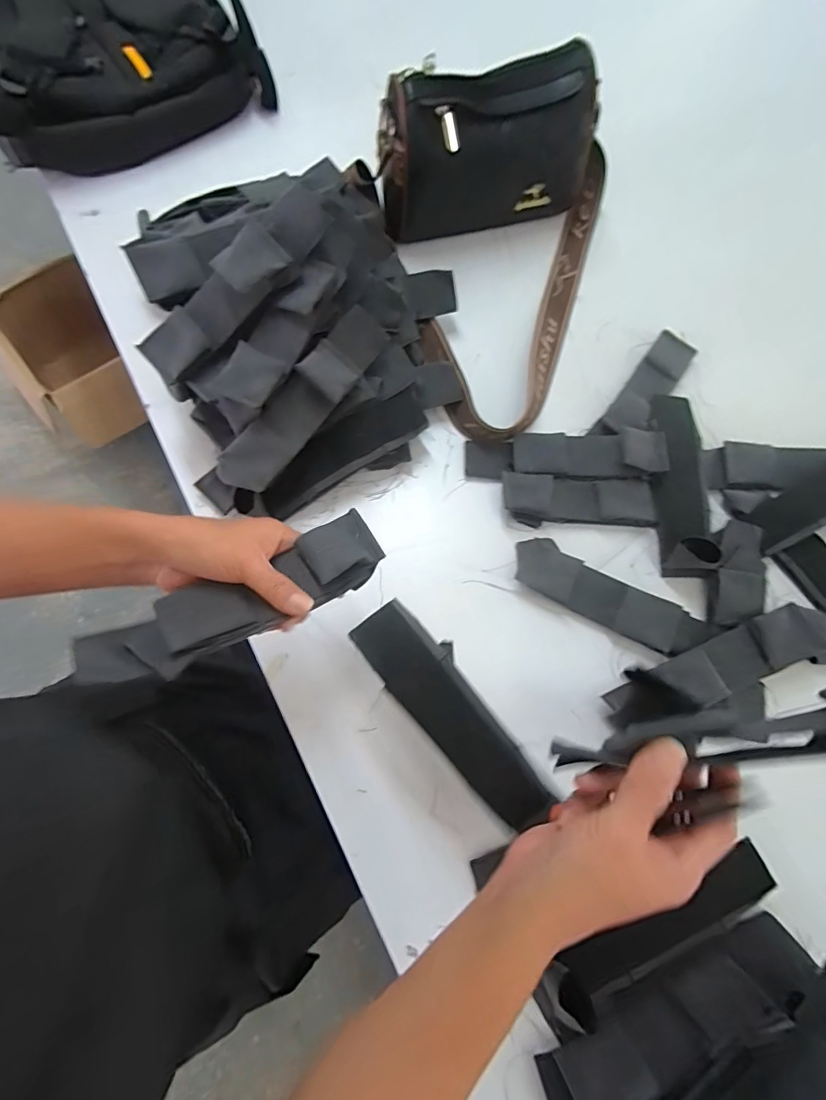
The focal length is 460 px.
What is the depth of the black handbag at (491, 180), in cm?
47.8
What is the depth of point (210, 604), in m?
0.291
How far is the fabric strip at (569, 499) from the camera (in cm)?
46.2
